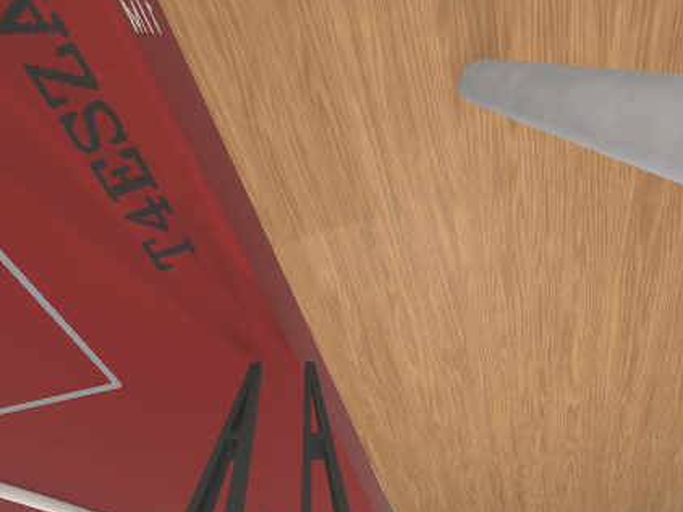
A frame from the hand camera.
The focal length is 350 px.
1. Work out how far left or right the spot at pixel (311, 355) is from the claw. Report lengths in millimetres.
right 10
2. What distance along the pointing axis separates the jaws from the spot at pixel (311, 355) (millimetres)? Leave out the unit.
19
